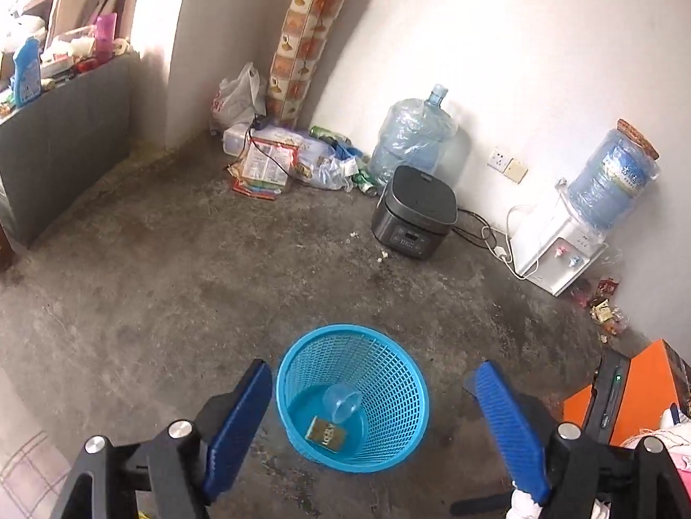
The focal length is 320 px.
Question: check: width of the rice cooker < 0.1 m? Return a boolean.
Answer: False

Question: I need to know which is nearer the camera, the rice cooker or the gold pack. Tell me briefly.
Answer: The closer one is the gold pack.

Question: How distant is the gold pack at (327,433) from the rice cooker at (415,210)? Tell me briefly.
Answer: Just about 0.637 m.

Question: What depth does the camera see the blue basket at? Tell me briefly.
Answer: Maybe 0.579 m.

